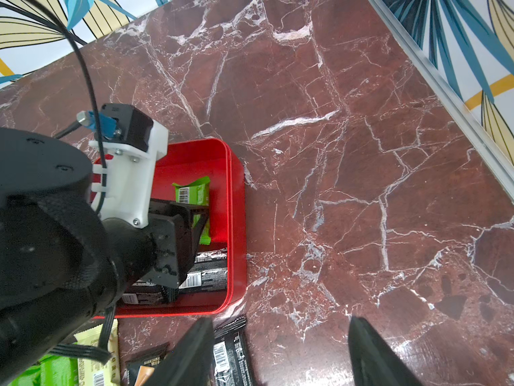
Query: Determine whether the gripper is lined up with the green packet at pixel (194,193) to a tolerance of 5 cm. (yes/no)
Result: No
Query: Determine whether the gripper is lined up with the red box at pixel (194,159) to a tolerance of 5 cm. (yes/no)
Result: No
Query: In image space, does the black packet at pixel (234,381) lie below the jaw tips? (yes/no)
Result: Yes
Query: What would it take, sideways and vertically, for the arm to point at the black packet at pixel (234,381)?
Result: Left by 5.0 cm, down by 19.1 cm
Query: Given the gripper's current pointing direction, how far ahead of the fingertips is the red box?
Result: About 24.9 cm
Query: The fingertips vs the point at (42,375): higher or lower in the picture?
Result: Higher
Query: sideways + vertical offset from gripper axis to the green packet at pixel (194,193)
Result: Left by 11.4 cm, down by 3.9 cm
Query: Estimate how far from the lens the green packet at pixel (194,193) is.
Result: About 29.8 cm
